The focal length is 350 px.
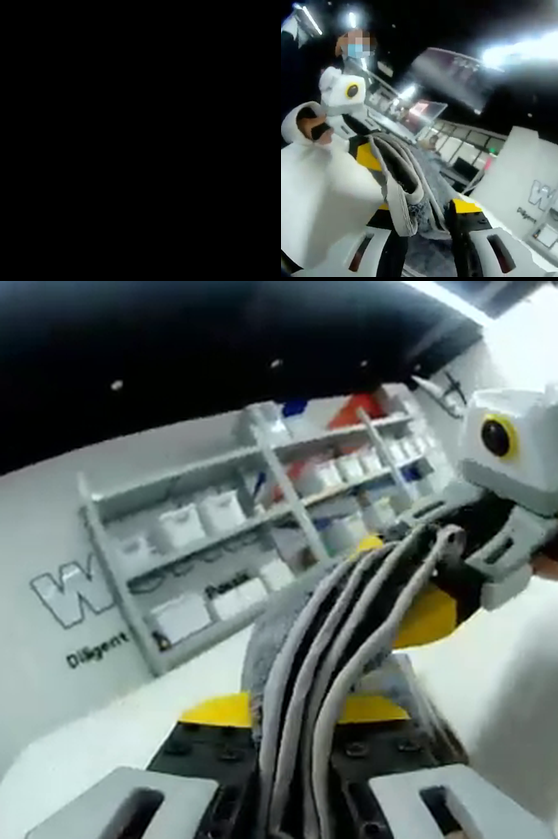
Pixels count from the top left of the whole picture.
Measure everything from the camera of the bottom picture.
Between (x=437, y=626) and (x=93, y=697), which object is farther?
(x=93, y=697)

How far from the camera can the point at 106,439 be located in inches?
110.50

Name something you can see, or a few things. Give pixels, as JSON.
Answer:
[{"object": "grey towel", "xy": [314, 667]}]

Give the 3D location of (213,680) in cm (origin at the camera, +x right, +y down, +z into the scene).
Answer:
(-13.1, 24.5, 66.5)

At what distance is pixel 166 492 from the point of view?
2.694 m

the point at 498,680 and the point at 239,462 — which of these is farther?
the point at 239,462

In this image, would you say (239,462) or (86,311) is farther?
(239,462)

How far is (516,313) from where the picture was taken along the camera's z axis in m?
3.441

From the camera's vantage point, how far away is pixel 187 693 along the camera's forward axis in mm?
653

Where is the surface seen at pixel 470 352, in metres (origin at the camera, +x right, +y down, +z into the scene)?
(3.359, -3.570, 4.583)

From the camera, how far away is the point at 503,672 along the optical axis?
220 mm

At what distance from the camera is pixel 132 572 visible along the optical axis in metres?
2.122

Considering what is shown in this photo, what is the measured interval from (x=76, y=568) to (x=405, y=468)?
4.432 m

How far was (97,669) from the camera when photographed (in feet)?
7.630

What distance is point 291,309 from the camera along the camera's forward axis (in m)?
2.529

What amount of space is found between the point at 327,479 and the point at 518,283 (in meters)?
4.457

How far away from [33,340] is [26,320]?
18.0 centimetres

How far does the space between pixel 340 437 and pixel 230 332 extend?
1.696 meters
